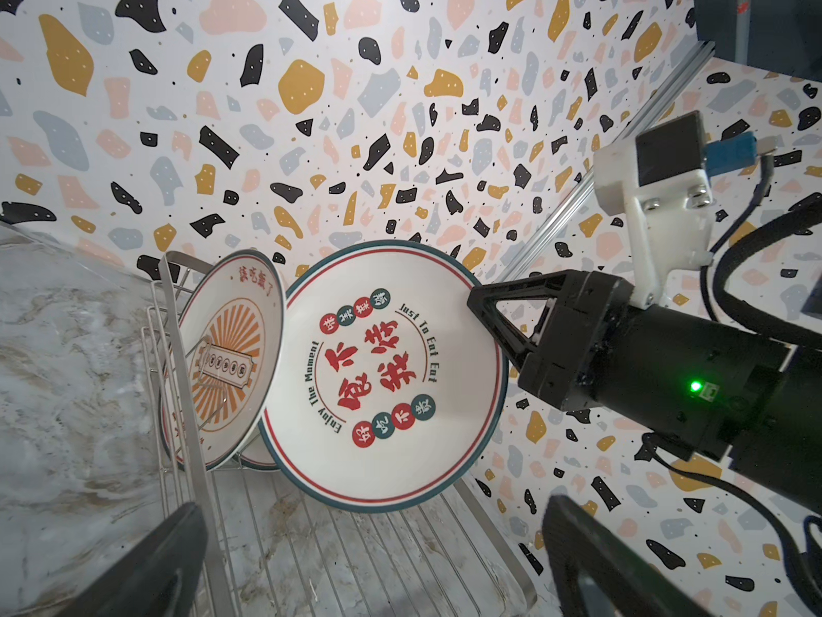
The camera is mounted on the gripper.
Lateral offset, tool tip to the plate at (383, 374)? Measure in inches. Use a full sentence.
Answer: The arm's lateral step to align the jaws with the plate at (383, 374) is 0.4 inches to the right.
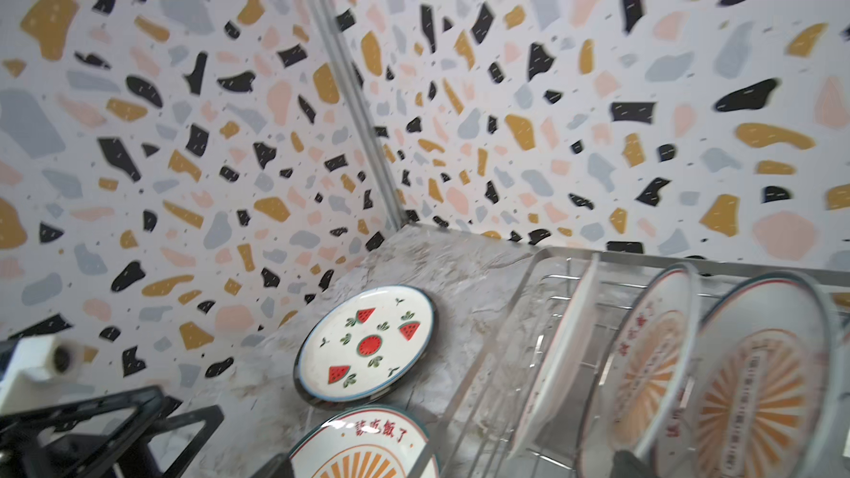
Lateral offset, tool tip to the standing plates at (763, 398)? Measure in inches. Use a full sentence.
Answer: The arm's lateral step to align the jaws with the standing plates at (763, 398) is 7.8 inches to the right.
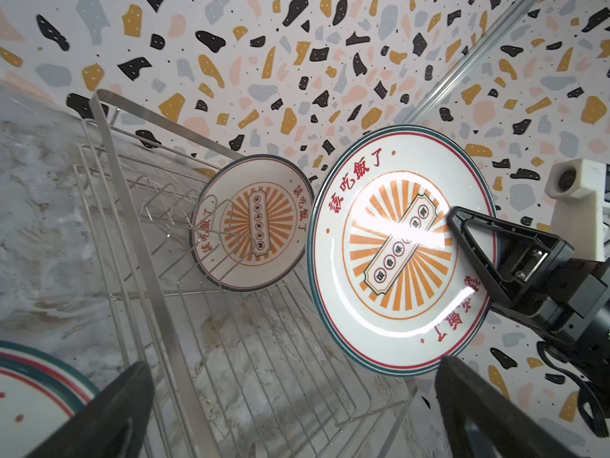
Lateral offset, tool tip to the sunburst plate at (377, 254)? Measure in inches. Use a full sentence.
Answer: The arm's lateral step to align the jaws with the sunburst plate at (377, 254) is 2.8 inches to the right.
